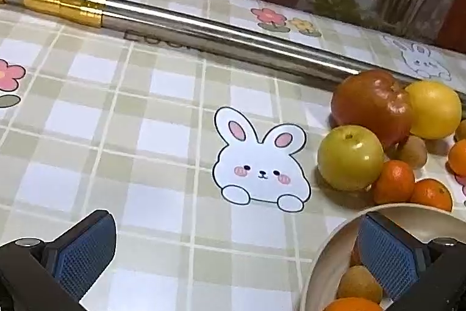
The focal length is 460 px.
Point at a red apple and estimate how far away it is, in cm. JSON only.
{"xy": [371, 100], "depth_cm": 34.2}
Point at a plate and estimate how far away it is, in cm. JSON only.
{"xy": [425, 221], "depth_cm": 29.0}
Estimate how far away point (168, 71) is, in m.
0.37
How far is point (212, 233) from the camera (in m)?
0.27
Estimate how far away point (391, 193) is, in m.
0.30
